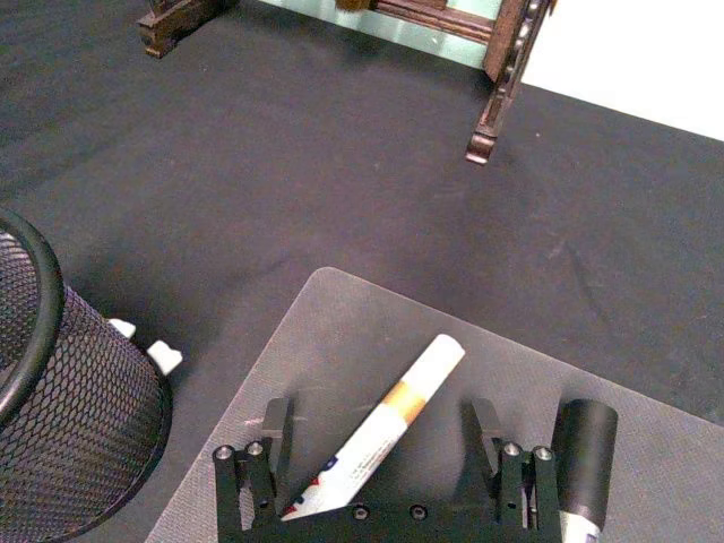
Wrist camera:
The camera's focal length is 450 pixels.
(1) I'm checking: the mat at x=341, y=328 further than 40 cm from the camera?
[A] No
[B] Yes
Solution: [A] No
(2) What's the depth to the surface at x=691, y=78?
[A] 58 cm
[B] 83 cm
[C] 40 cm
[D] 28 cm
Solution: [D] 28 cm
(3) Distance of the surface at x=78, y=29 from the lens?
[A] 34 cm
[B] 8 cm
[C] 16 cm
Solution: [A] 34 cm
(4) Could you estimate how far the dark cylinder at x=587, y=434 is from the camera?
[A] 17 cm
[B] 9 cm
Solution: [A] 17 cm
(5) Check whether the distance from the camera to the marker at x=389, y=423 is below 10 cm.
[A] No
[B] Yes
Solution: [A] No
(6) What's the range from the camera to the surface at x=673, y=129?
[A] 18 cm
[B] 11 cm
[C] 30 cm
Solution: [C] 30 cm
